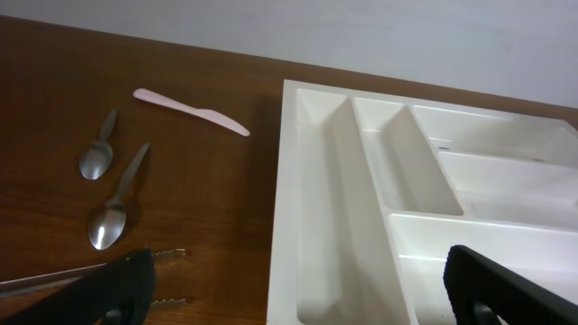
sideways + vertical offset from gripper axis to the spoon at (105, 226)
left by 16.1cm; down by 9.2cm

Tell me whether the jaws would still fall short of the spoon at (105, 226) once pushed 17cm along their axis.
no

